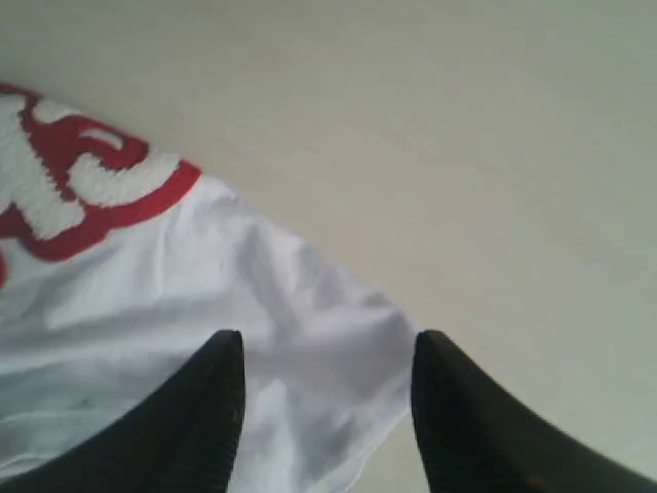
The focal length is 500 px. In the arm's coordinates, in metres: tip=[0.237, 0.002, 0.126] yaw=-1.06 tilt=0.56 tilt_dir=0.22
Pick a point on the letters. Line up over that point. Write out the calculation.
Letters: at (72, 185)
Spot straight below the gripper: (275, 339)
Error right in the image ≈ -0.100 m
Error up in the image ≈ 0.073 m
Image right, in the arm's axes = (cos(yaw), sin(yaw)) = (cos(-1.06), sin(-1.06)) = (0.489, -0.872)
Image up, in the arm's axes = (-sin(yaw), cos(yaw)) = (0.872, 0.489)
Move = error right · image right + error up · image up = -0.100 · (0.489, -0.872) + 0.073 · (0.872, 0.489) = (0.015, 0.123) m
Target = tip + move = (0.237, 0.002) + (0.015, 0.123) = (0.252, 0.125) m
Distance to move = √(0.015² + 0.123²) = 0.124 m
Lined up before the move (within 0.02 m)? 0.124 ≥ 0.02, so no
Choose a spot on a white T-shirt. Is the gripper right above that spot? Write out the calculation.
White T-shirt: at (309, 340)
Spot straight below the gripper: (275, 339)
Error right in the image ≈ 0.018 m
Error up in the image ≈ -0.001 m
Image right, in the arm's axes = (cos(yaw), sin(yaw)) = (cos(-1.06), sin(-1.06)) = (0.489, -0.872)
Image up, in the arm's axes = (-sin(yaw), cos(yaw)) = (0.872, 0.489)
Move = error right · image right + error up · image up = 0.018 · (0.489, -0.872) + (-0.001) · (0.872, 0.489) = (0.008, -0.016) m
Target = tip + move = (0.237, 0.002) + (0.008, -0.016) = (0.245, -0.014) m
Distance to move = √(0.008² + (-0.016)²) = 0.018 m
Lined up (within 0.02 m)? 0.018 < 0.02, so yes
